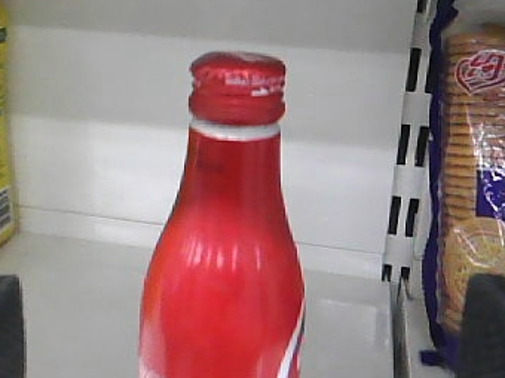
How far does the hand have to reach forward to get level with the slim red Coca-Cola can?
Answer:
Approx. 83 millimetres
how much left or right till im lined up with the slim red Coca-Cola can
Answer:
5 millimetres to the left
